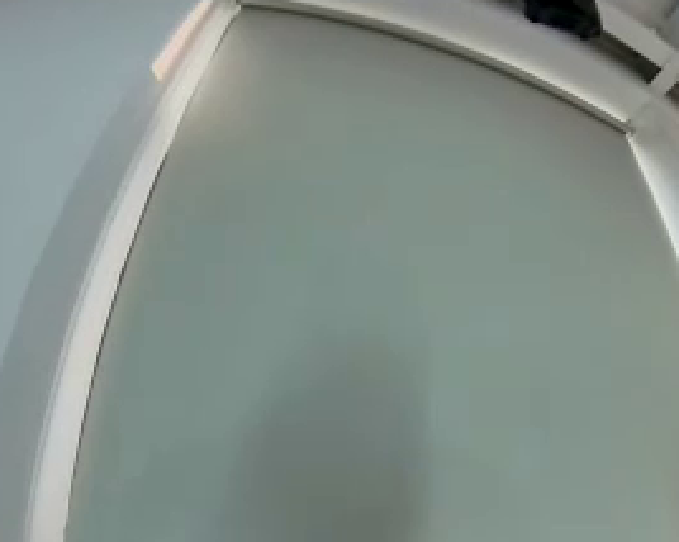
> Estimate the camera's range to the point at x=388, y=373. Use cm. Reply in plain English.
It's 58.8 centimeters away.
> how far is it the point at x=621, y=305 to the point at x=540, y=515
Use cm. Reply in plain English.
Somewhere around 59.8 centimeters.
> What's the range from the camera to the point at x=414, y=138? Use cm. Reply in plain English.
96.3 centimeters.
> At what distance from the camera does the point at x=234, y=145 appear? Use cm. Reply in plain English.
The depth is 81.3 centimeters.
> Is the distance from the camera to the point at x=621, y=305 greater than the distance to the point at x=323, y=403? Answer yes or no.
Yes
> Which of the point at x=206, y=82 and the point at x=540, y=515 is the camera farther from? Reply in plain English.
The more distant is the point at x=206, y=82.
